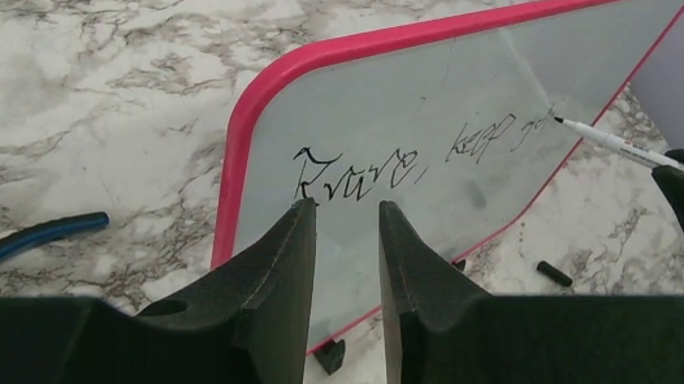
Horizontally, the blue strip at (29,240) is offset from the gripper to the left.
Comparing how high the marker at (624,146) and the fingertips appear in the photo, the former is higher.
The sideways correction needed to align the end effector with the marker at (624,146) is 16.4 cm to the right.
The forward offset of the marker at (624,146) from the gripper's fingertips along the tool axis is 12.0 cm.
